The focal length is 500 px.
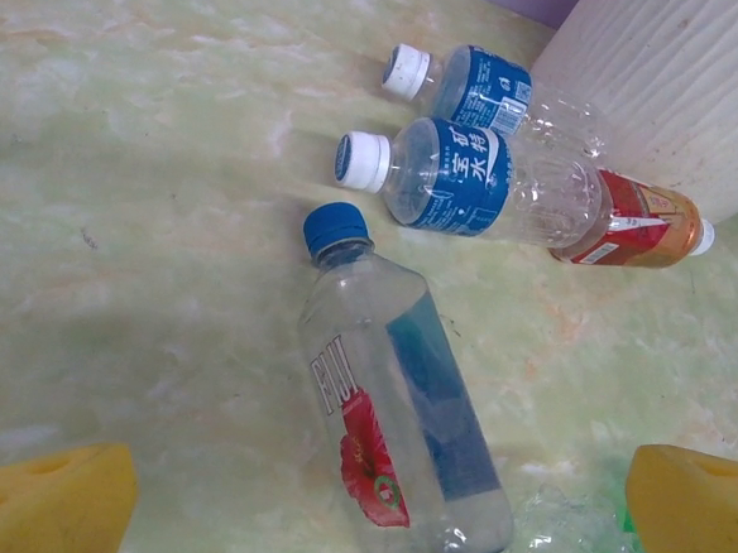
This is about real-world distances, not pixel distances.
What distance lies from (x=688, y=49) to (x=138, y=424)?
0.368 meters

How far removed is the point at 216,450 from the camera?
20.2cm

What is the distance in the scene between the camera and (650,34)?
1.049ft

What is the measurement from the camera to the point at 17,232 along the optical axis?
0.212 meters

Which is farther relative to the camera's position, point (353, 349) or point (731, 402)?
point (731, 402)

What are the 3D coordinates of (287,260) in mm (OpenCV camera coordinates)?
(-42, -8, 259)

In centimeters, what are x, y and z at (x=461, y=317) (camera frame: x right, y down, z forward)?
(5.4, 2.4, 28.7)

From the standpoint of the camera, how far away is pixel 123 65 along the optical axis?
0.277 meters

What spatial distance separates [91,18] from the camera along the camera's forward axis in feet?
0.932

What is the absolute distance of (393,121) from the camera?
13.62 inches

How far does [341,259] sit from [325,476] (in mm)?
95

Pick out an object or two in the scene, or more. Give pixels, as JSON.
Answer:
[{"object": "clear bottle", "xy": [399, 437]}]

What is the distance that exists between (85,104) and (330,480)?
223 millimetres

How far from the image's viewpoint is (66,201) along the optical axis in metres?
0.227

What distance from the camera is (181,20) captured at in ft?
1.022

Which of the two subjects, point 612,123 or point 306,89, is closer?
point 306,89

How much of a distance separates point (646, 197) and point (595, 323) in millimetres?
89

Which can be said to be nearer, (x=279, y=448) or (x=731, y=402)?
(x=279, y=448)
